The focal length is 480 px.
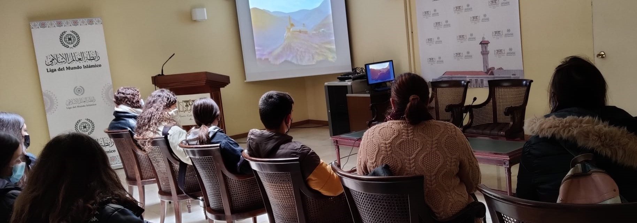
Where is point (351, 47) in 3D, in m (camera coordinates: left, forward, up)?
(-0.48, 7.16, 0.94)

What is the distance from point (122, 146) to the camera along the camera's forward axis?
12.0ft

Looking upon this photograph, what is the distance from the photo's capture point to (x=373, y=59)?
22.4 feet

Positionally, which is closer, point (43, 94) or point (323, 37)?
point (43, 94)

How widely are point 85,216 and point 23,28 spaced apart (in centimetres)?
526

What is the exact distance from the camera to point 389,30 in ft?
21.3

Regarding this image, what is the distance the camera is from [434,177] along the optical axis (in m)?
1.85

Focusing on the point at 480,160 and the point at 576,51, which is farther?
the point at 576,51

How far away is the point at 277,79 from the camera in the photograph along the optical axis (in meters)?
7.70

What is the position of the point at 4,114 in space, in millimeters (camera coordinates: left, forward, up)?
(1807, 2785, -19)

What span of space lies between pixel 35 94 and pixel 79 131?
2.19ft

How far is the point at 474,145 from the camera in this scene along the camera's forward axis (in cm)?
357

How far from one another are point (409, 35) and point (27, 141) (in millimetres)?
4551

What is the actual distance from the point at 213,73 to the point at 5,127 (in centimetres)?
196

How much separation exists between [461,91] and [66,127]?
15.3 feet

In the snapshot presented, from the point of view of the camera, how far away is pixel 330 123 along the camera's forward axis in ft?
21.6

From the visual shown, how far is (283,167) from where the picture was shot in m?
2.07

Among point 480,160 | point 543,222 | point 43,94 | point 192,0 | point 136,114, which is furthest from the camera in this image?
point 192,0

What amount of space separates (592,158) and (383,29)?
17.2 ft

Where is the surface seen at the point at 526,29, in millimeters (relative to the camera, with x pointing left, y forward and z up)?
(-2150, 5012, 854)

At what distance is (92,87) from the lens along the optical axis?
234 inches

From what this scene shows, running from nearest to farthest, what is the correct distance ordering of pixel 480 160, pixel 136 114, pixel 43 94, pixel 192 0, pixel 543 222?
pixel 543 222
pixel 480 160
pixel 136 114
pixel 43 94
pixel 192 0

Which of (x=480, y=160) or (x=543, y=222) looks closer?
(x=543, y=222)
